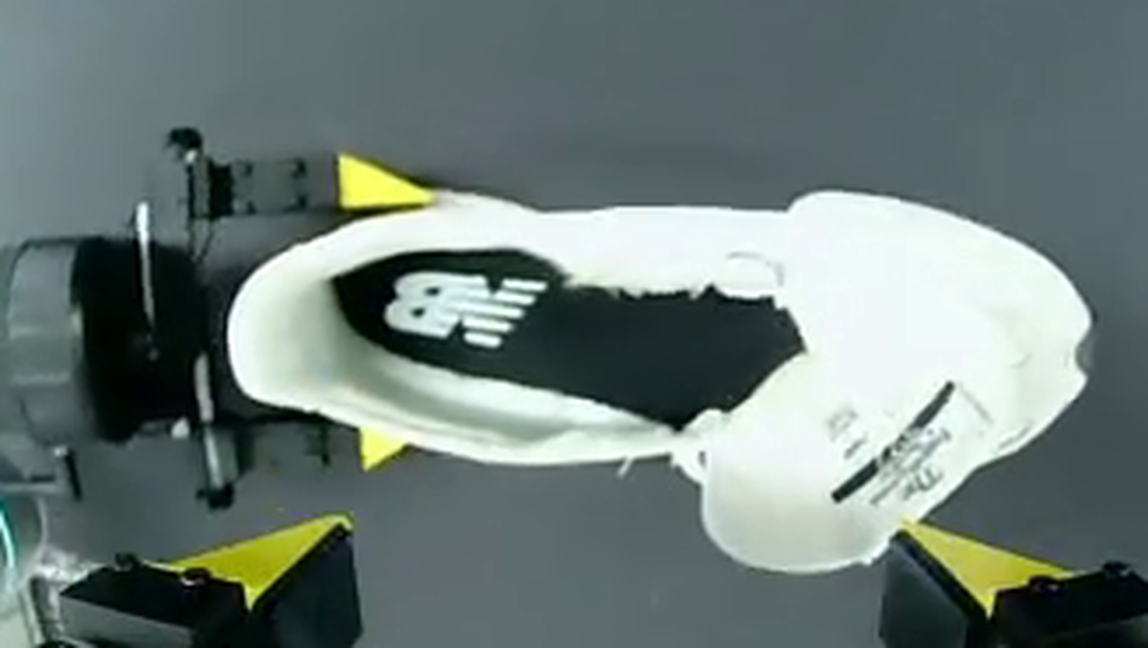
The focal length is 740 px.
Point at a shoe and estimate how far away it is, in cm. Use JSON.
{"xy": [523, 359], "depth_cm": 26.8}
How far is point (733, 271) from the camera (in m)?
0.24
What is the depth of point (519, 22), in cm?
29.8
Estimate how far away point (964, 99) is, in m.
0.27
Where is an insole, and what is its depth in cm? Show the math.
Position in the image: (670, 359)
Opposite edges: (551, 390), (573, 283)
Apparent span = sqrt((573 - 551)**2 + (390 - 283)**2) = 109 px
Physical span ~ 4.1 cm
Distance from the camera = focal length * physical span / apparent span = 740 * 4.1 / 109 = 27.8 cm
